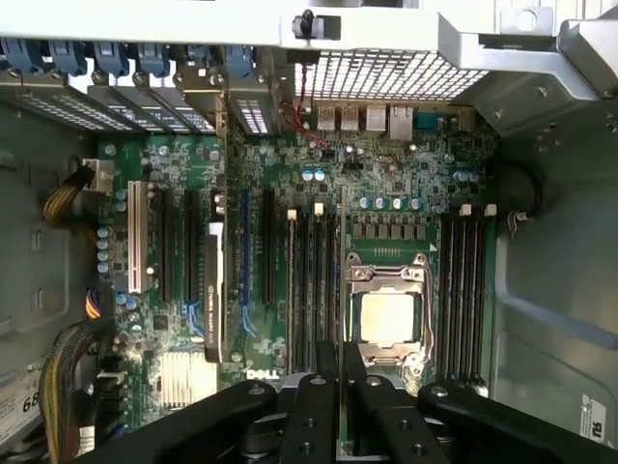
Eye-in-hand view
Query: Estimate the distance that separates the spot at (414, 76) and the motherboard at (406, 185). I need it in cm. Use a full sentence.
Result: In the real scene, the spot at (414, 76) and the motherboard at (406, 185) are separated by 10.3 cm, point to point.
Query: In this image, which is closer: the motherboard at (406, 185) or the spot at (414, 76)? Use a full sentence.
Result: Of the motherboard at (406, 185) and the spot at (414, 76), nearest the camera position is the spot at (414, 76).
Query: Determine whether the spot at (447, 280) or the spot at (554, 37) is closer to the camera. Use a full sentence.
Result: Of the spot at (447, 280) and the spot at (554, 37), the shallower in depth is the spot at (554, 37).
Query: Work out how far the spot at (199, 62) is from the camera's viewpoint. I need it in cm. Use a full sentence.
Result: The camera's distance to the spot at (199, 62) comes out to 18.9 cm.
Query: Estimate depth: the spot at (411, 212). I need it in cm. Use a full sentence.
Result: The spot at (411, 212) appears at a camera distance of 30.9 cm.
